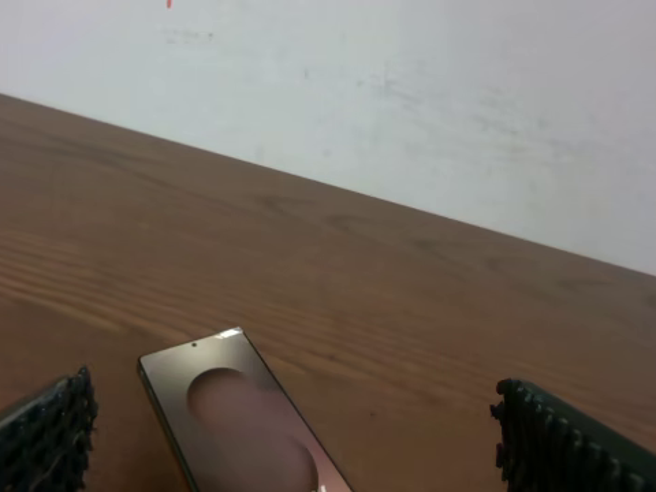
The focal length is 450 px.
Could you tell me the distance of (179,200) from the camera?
47.2 cm

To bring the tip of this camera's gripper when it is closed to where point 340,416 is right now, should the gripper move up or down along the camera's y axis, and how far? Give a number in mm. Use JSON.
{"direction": "down", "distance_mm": 81}

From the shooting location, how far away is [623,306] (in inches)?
22.77

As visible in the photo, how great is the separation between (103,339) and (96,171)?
0.250 metres

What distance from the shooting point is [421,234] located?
1.901 ft

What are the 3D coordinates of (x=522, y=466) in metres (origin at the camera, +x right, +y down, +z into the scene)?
(0.039, 0.044, 0.089)

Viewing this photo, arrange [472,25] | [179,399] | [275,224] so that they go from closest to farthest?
[179,399], [275,224], [472,25]

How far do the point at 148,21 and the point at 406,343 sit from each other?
1.558ft

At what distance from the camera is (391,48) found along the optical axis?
0.541m

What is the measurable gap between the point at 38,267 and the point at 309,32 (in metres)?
0.394

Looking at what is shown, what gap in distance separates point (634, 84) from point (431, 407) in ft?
1.638

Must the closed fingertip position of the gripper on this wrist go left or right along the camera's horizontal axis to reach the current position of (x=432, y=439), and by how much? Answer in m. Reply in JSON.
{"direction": "right", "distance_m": 0.077}

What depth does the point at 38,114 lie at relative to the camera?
54.5cm

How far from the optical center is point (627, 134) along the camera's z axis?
0.596 metres

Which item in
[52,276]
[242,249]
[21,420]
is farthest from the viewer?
[242,249]

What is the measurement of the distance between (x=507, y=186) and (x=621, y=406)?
32.1cm

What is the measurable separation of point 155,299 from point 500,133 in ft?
1.582

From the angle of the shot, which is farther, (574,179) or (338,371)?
(574,179)

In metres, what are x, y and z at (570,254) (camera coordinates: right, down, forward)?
(0.360, 0.013, 0.674)

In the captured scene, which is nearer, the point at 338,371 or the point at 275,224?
the point at 338,371

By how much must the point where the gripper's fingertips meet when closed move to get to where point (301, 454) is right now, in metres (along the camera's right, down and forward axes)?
(-0.011, 0.088, 0.163)

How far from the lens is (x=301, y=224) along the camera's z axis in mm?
506

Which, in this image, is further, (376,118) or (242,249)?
(376,118)

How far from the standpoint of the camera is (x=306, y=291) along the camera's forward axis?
1.327 ft

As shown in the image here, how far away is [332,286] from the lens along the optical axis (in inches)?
16.75

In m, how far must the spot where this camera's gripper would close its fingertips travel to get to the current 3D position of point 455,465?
0.247

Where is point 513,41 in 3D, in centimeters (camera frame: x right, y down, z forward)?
(22.0, -24.4, 53.8)
